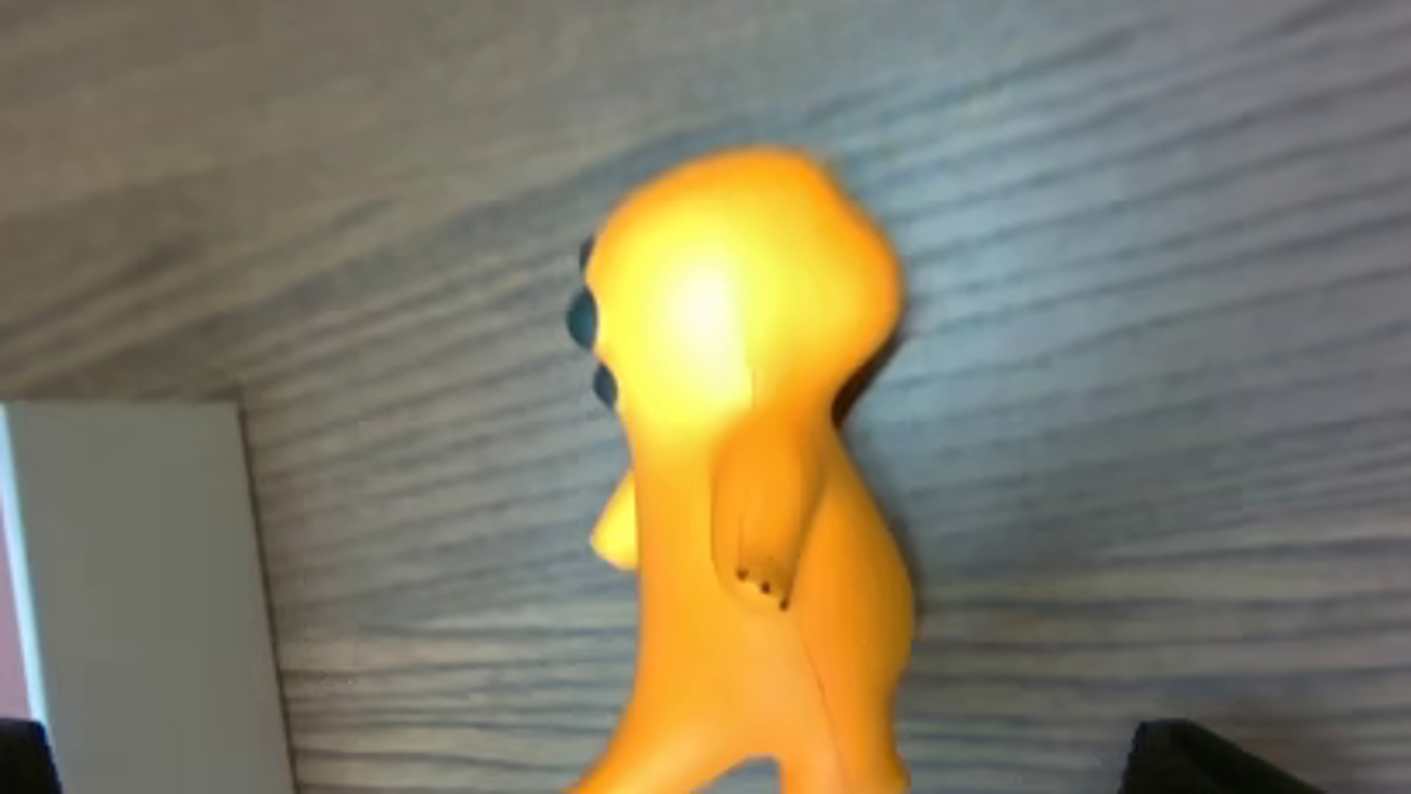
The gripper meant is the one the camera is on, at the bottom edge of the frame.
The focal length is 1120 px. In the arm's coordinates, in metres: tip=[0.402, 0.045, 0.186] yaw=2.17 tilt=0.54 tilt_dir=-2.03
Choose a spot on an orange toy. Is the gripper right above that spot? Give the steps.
Orange toy: pixel (736, 312)
Spot straight below the gripper: (750, 588)
Error right in the image ≈ -0.006 m
Error up in the image ≈ 0.052 m
Image right, in the arm's axes = (cos(yaw), sin(yaw)) = (cos(2.17), sin(2.17)) = (-0.564, 0.826)
Image up, in the arm's axes = (-sin(yaw), cos(yaw)) = (-0.826, -0.564)
Move = error right × image right + error up × image up = -0.006 × (-0.564, 0.826) + 0.052 × (-0.826, -0.564) = (-0.040, -0.034) m
Goal = tip + move = (0.402, 0.045) + (-0.040, -0.034) = (0.362, 0.011) m
Distance to move = √((-0.040)² + (-0.034)²) = 0.052 m
Lined up (within 0.02 m)? 0.052 ≥ 0.02, so no
